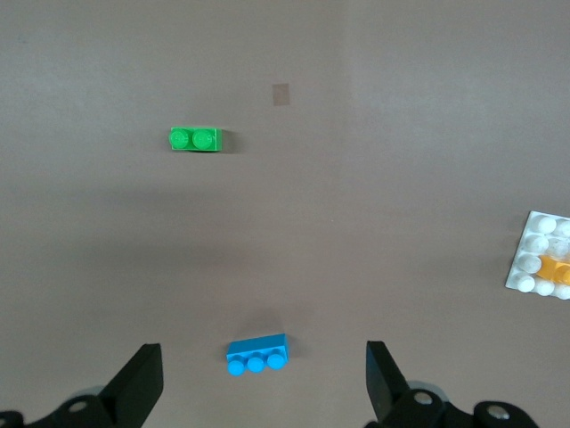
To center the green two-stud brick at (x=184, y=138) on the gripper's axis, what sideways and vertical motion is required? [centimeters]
The gripper should go 12.9 cm to the left and 14.2 cm up.

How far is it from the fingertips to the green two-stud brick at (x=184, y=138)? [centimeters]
That's about 36.6 cm.

